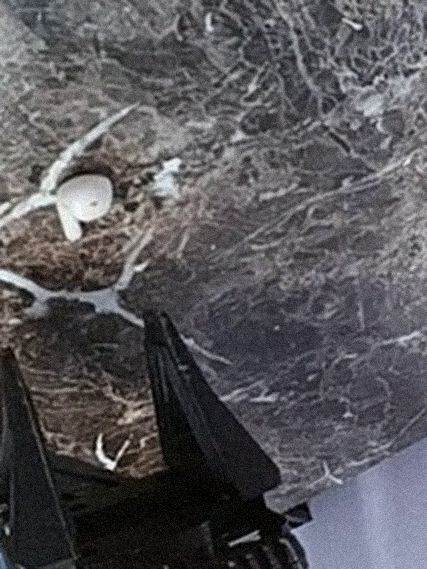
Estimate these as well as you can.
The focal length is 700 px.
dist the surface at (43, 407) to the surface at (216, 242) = 13.5 centimetres.
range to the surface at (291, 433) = 47.6 centimetres.
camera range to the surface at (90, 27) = 18.4 centimetres.
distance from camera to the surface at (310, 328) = 36.2 centimetres.
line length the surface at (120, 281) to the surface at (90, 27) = 12.0 centimetres.
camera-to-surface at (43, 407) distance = 34.6 centimetres.
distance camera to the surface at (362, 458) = 58.4 centimetres.
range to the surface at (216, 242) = 28.0 centimetres.
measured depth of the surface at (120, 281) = 28.1 centimetres.
